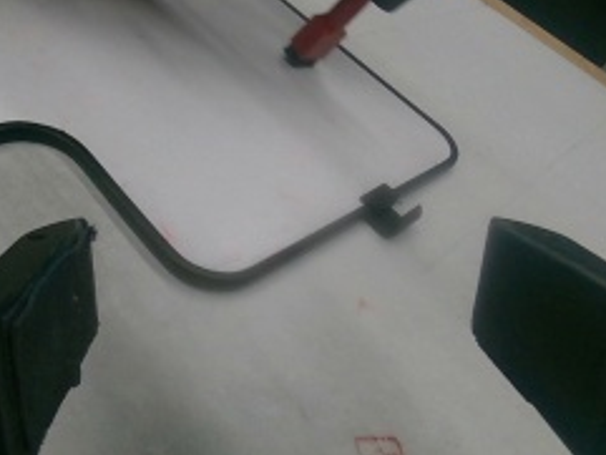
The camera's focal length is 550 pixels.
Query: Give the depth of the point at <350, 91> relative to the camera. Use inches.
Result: 10.1 in
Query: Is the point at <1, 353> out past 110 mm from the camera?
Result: nope
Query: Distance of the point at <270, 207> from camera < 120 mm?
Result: nope
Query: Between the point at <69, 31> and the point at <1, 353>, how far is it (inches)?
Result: 7.0 in
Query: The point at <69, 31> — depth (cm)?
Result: 20.5 cm
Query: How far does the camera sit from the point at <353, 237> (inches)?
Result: 7.7 in
